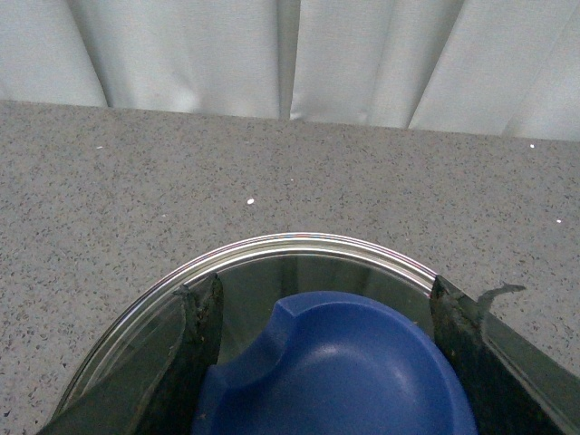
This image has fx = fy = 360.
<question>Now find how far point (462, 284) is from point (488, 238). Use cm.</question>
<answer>5.4</answer>
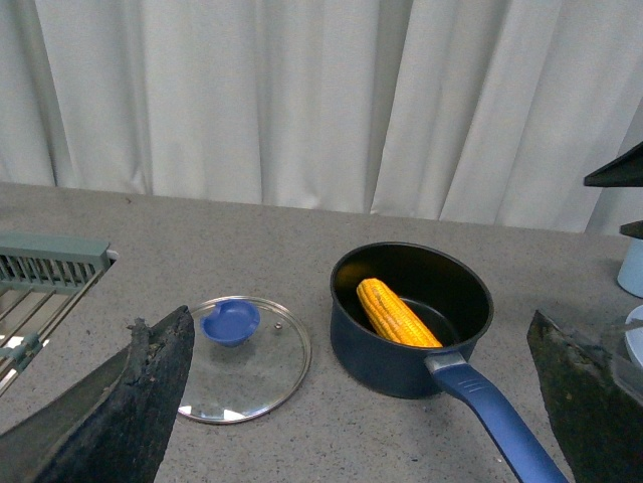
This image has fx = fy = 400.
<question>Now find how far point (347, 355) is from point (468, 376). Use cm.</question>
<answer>13.2</answer>
